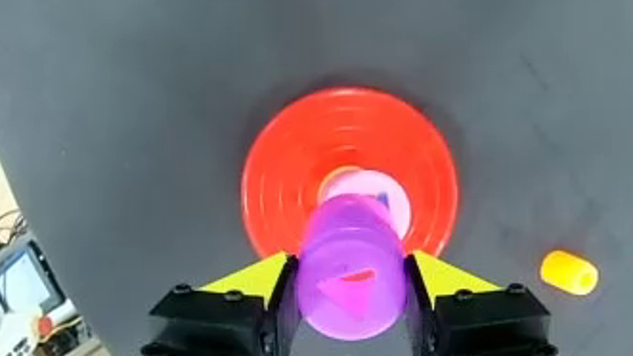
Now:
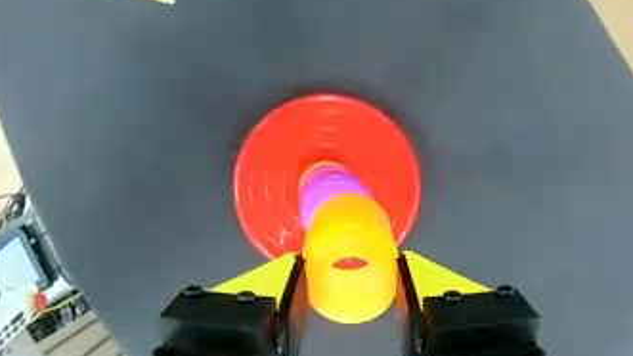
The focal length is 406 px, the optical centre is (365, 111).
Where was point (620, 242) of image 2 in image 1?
out of view
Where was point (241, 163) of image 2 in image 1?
[251, 168]
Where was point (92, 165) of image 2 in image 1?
[88, 175]
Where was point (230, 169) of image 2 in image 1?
[238, 175]
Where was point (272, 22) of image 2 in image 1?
[281, 6]
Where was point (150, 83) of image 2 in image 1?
[146, 81]
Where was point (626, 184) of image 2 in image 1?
out of view
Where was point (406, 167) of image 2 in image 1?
[440, 164]
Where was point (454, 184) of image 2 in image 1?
[492, 181]
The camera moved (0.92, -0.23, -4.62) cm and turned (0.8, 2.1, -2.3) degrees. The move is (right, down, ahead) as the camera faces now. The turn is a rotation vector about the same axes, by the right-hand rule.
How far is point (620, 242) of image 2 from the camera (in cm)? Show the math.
Same point in image 1: out of view, so can't triangulate
Depth by eye ≈ 39.8 cm
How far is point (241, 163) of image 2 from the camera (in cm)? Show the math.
Same point in image 1: (251, 168)
Lens distortion: small
With the camera's turn undone = (251, 168) rotated by (-0.8, -2.1, 2.3) degrees = (232, 169)
Parallax in x = 232 - 241 = -9 px, too small to triangulate
Depth by eye ≈ 34.4 cm
